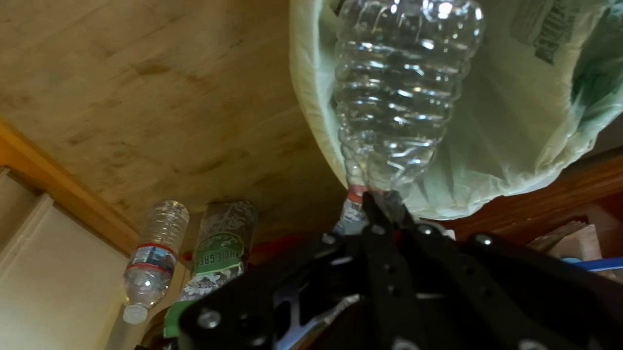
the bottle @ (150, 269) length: 19.6 centimeters.
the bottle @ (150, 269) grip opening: 6.1 centimeters.
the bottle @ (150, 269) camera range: 49.5 centimeters.
